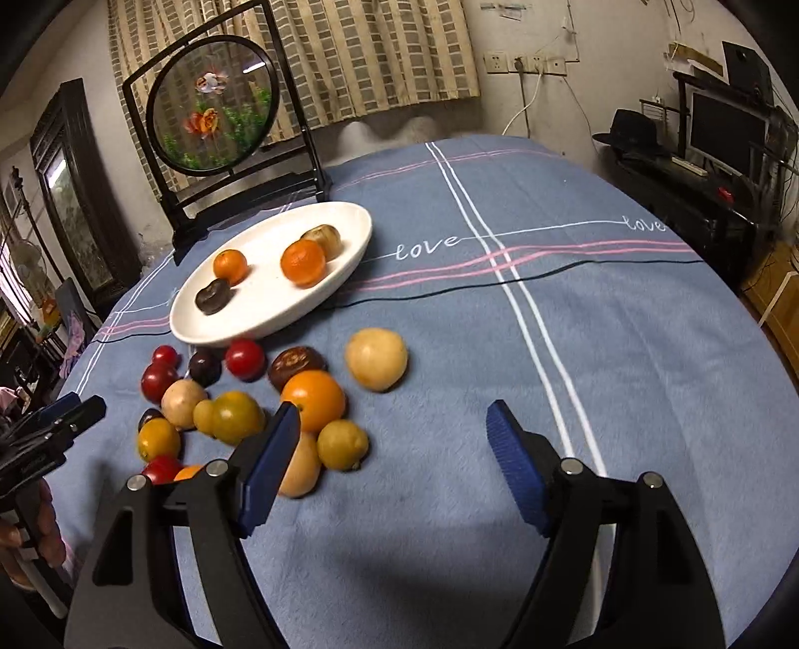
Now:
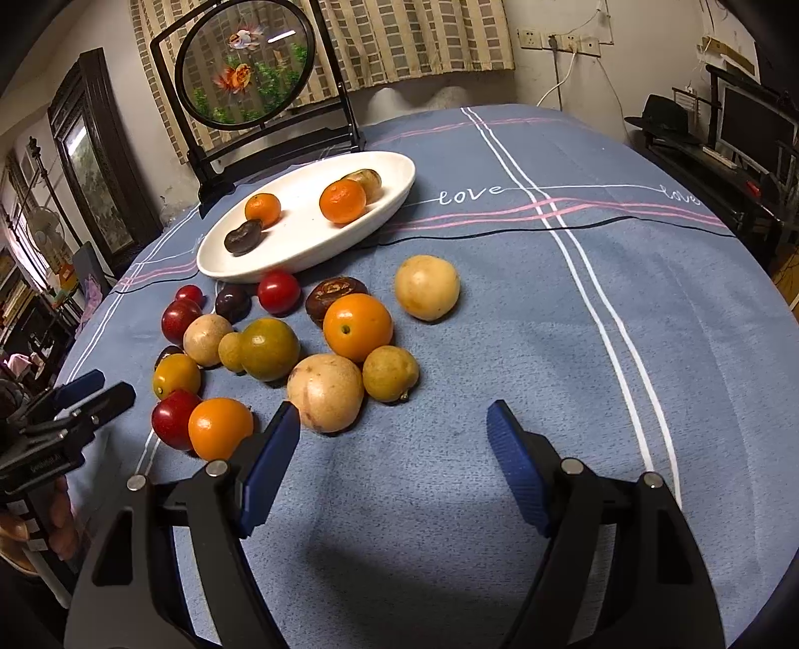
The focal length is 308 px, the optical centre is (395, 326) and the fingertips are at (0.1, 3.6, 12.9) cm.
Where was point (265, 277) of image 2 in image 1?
[232, 344]
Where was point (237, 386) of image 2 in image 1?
[213, 450]
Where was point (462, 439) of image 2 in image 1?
[408, 503]
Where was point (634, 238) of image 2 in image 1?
[590, 284]
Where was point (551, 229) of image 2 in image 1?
[504, 283]
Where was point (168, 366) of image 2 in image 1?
[150, 430]
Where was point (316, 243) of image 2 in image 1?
[277, 312]
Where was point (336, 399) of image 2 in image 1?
[296, 469]
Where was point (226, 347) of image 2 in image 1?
[200, 416]
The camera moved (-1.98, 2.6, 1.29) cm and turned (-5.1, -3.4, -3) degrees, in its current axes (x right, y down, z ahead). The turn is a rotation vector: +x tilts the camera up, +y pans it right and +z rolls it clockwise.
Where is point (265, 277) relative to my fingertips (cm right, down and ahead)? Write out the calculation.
Same point in image 1: (232, 344)
Lens distortion: too large to triangulate
Estimated depth ~ 21.7 cm
Right of the camera ~ -9.8 cm
Down from the camera ~ -3.7 cm
Offset = (right, down, depth) - fingertips = (-9.8, -3.7, 21.7) - (0.1, 3.6, 12.9) = (-9.9, -7.3, 8.8) cm
Would the fingertips close on that exact spot? no
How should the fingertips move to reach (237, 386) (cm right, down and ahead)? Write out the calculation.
Same point in image 1: (213, 450)
Lens distortion: too large to triangulate
Estimated depth ~ 18.3 cm
Right of the camera ~ -10.5 cm
Down from the camera ~ 4.0 cm
Offset = (right, down, depth) - fingertips = (-10.5, 4.0, 18.3) - (0.1, 3.6, 12.9) = (-10.6, 0.4, 5.4) cm
Would the fingertips close on that exact spot? no
